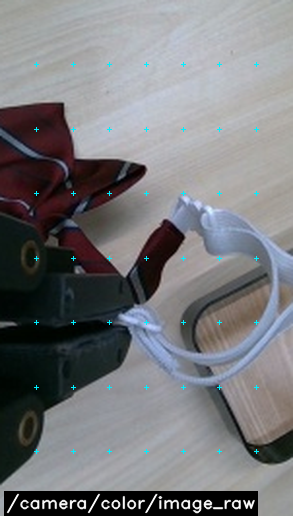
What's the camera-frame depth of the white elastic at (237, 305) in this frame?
The depth of the white elastic at (237, 305) is 25.4 centimetres.
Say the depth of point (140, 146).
The camera sees point (140, 146) at a depth of 25.6 centimetres.
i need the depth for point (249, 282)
The image puts point (249, 282) at a depth of 23.9 centimetres.
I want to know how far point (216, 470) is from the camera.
The distance from the camera to point (216, 470) comes out to 25.6 centimetres.
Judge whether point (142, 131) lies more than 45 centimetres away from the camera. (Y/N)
N
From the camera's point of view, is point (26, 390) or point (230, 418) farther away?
In this photo, of point (230, 418) and point (26, 390), the more distant one is point (230, 418).
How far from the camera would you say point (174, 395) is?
Seen from the camera, point (174, 395) lies at a depth of 25.4 centimetres.
